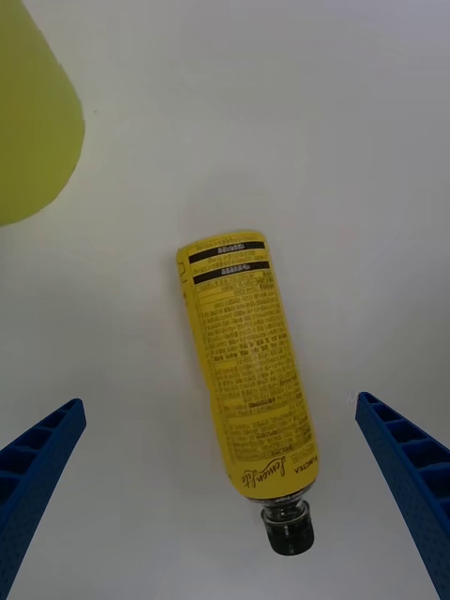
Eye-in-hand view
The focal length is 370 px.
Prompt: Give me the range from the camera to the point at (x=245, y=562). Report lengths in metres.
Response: approximately 0.268 metres

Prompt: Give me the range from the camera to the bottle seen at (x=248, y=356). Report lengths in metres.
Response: approximately 0.218 metres

